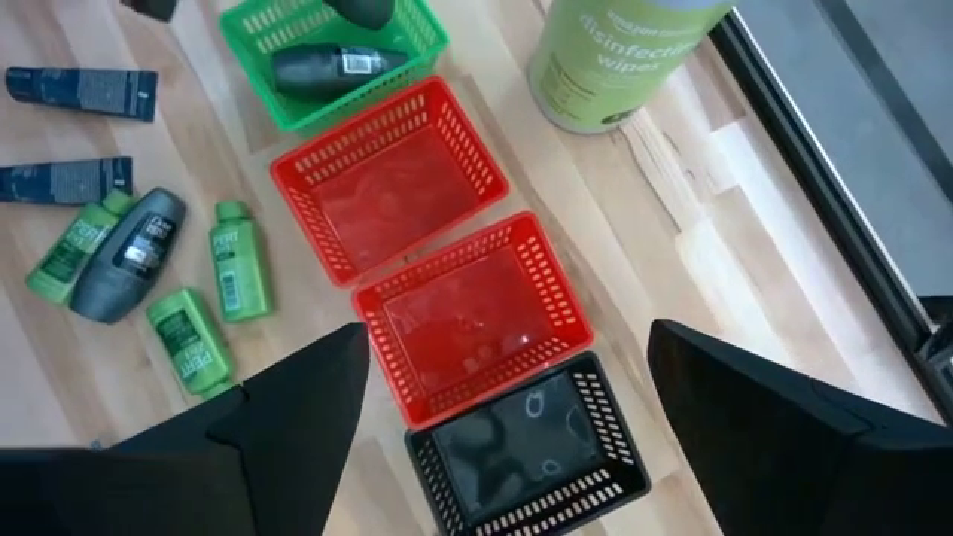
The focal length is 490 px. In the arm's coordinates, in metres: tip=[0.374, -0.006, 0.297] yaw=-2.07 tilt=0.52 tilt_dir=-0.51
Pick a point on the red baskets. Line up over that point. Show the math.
Red baskets: pixel (477, 322)
Spot straight below the gripper: (482, 347)
Error right in the image ≈ -0.005 m
Error up in the image ≈ 0.021 m
Image right, in the arm's axes = (cos(yaw), sin(yaw)) = (cos(-2.07), sin(-2.07)) = (-0.479, -0.878)
Image up, in the arm's axes = (-sin(yaw), cos(yaw)) = (0.878, -0.479)
Move = error right × image right + error up × image up = -0.005 × (-0.479, -0.878) + 0.021 × (0.878, -0.479) = (0.021, -0.006) m
Goal = tip + move = (0.374, -0.006) + (0.021, -0.006) = (0.395, -0.012) m
Length of the move = √(0.021² + (-0.006)²) = 0.022 m
Lined up before moving (within 0.02 m)? 0.022 ≥ 0.02, so no
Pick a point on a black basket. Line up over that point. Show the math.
Black basket: pixel (530, 445)
Spot straight below the gripper: (482, 347)
Error right in the image ≈ 0.040 m
Error up in the image ≈ -0.080 m
Image right, in the arm's axes = (cos(yaw), sin(yaw)) = (cos(-2.07), sin(-2.07)) = (-0.479, -0.878)
Image up, in the arm's axes = (-sin(yaw), cos(yaw)) = (0.878, -0.479)
Move = error right × image right + error up × image up = 0.040 × (-0.479, -0.878) + (-0.080) × (0.878, -0.479) = (-0.089, 0.003) m
Goal = tip + move = (0.374, -0.006) + (-0.089, 0.003) = (0.285, -0.003) m
Length of the move = √((-0.089)² + 0.003²) = 0.089 m
Lined up before moving (within 0.02 m)? 0.089 ≥ 0.02, so no
